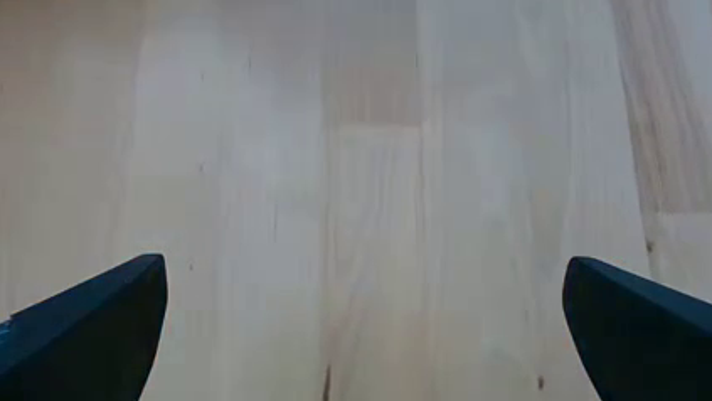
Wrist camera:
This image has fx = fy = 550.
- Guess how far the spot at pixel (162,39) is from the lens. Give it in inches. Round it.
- 11 in
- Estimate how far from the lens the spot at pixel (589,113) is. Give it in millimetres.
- 263 mm
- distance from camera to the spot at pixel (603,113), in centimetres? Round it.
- 26 cm
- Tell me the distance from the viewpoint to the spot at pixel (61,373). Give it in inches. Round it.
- 3 in
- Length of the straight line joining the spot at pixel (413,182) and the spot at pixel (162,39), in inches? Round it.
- 6 in
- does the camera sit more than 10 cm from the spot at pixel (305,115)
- yep
